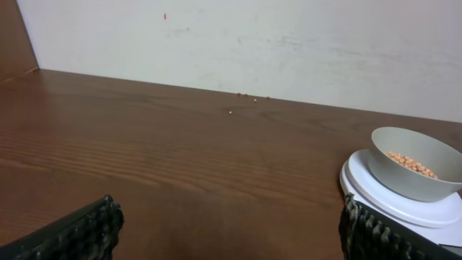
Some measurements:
fingers-to-scale at (x=432, y=219) vertical offset, gripper frame: 14.4 cm down
required lateral move for the scale at (x=432, y=219): Right
the bowl at (x=426, y=188) left-right relation to gripper: Right
the scale at (x=432, y=219) forward offset from the fingertips along the gripper's pointing direction: 13.1 cm
